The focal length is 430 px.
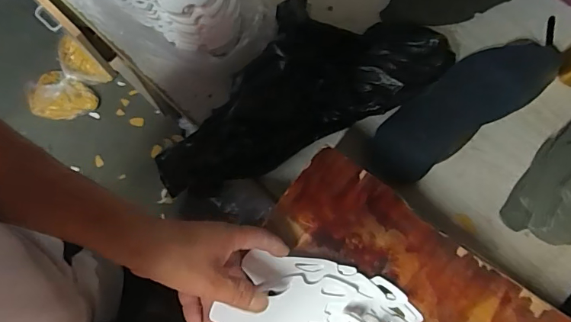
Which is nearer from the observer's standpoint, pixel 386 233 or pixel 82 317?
pixel 82 317

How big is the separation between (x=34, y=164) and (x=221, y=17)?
36.6cm

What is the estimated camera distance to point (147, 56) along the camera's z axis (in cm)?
69.8

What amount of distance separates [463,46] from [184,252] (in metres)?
0.586

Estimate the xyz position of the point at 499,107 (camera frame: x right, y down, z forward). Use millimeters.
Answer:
(318, -80, 661)

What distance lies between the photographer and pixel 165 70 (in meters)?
0.686

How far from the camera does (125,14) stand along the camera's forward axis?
2.215 feet

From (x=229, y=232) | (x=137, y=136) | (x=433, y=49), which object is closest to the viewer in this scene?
(x=229, y=232)

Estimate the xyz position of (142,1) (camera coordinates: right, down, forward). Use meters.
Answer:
(-0.210, -0.235, 0.614)

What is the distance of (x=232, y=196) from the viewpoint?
66.8 cm

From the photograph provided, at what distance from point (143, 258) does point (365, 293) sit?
0.248 m

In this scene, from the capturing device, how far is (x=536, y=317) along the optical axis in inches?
19.36

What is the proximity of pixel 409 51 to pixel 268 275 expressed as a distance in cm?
38.8

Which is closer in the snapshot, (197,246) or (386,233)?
(197,246)

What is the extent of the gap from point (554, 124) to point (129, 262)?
652 mm

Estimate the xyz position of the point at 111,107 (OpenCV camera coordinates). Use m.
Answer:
(-0.607, -0.187, 1.460)

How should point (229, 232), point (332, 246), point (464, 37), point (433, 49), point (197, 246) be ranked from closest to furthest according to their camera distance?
point (197, 246) → point (229, 232) → point (332, 246) → point (433, 49) → point (464, 37)

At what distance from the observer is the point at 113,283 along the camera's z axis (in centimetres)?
54.8

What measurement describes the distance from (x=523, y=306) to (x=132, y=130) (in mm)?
1274

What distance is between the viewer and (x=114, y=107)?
57.53 inches

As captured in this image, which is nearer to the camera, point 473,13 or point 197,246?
point 197,246

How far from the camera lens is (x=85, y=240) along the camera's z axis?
0.362 m

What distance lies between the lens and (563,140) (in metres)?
0.621
